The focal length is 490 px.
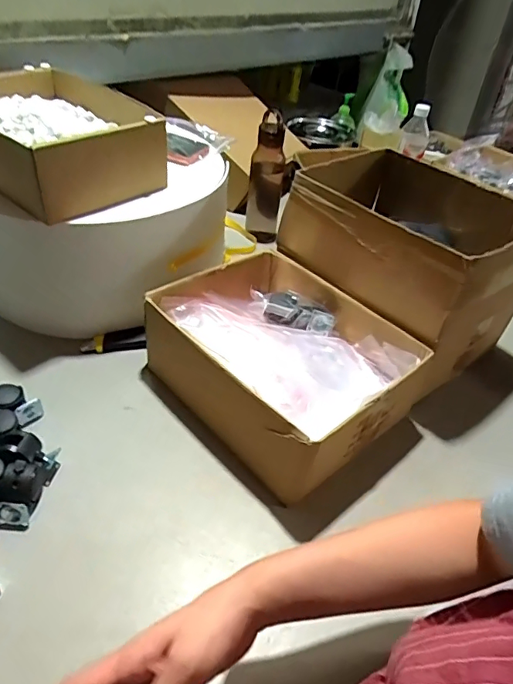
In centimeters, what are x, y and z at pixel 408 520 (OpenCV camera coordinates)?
(12.9, 15.2, 41.9)

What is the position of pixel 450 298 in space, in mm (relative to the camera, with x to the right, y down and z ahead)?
(237, -53, 604)

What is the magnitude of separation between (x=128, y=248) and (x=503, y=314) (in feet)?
1.87

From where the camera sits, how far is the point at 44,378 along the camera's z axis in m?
0.70

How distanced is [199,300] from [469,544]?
470 millimetres

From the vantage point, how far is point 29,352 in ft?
2.45

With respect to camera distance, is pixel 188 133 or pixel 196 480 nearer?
pixel 196 480

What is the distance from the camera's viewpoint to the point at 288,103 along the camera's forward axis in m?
1.74

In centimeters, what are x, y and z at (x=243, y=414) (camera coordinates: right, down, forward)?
(-1.5, 8.5, 58.0)

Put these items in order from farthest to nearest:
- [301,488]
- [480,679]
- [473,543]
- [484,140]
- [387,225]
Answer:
[484,140], [387,225], [301,488], [473,543], [480,679]

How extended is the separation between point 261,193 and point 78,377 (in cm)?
57.1

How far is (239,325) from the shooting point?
67.5cm

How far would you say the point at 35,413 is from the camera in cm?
65.0

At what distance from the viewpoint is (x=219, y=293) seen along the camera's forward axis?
76.8 centimetres

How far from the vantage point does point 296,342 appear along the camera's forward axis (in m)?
0.67

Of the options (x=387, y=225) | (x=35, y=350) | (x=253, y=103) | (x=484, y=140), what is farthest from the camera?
(x=484, y=140)

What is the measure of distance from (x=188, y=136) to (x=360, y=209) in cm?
42.4

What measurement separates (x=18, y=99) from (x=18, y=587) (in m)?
0.70

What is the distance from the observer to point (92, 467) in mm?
614

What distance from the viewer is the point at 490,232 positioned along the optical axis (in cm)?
80.8

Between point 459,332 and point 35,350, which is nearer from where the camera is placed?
point 459,332

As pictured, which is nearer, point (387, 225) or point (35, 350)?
point (387, 225)

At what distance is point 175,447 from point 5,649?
270 millimetres
